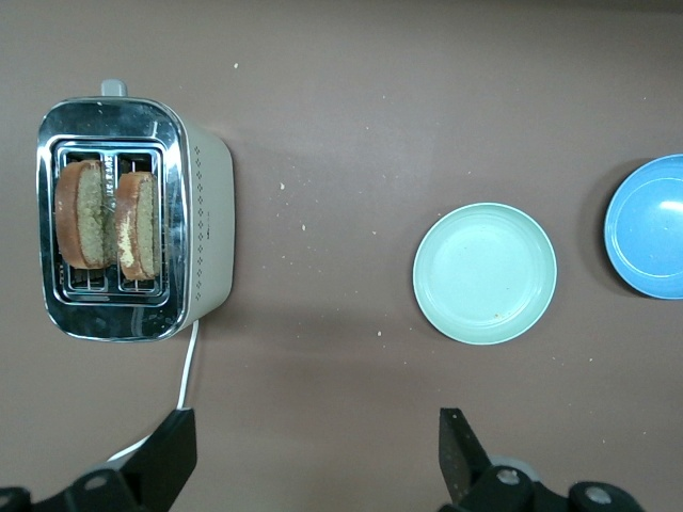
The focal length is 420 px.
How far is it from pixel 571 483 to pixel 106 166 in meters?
0.751

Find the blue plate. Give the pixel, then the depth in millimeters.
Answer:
(645, 226), 570 millimeters

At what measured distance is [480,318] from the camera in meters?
0.587

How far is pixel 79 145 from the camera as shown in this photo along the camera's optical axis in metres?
0.401

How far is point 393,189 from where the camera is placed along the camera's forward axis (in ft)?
1.905

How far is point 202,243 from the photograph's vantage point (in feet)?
1.478

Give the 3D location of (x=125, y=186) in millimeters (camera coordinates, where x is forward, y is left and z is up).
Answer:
(369, 197, 67)

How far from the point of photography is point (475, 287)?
583 millimetres

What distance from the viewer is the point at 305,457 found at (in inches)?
24.43

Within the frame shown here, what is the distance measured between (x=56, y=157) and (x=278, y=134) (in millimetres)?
267

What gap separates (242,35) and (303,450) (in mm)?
603

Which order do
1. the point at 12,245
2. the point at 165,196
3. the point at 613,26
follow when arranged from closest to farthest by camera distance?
the point at 165,196, the point at 613,26, the point at 12,245

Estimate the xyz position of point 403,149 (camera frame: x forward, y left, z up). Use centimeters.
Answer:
(57.5, -8.2, 15.4)

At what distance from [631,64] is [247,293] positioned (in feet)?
2.037

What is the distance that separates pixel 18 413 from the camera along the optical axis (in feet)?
2.035

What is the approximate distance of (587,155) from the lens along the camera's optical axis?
22.50 inches

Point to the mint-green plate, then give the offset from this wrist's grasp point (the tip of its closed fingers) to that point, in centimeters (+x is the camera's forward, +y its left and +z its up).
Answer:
[485, 274], offset (41.7, -20.7, 4.2)

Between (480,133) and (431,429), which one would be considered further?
(431,429)

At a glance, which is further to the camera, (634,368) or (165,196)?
(634,368)
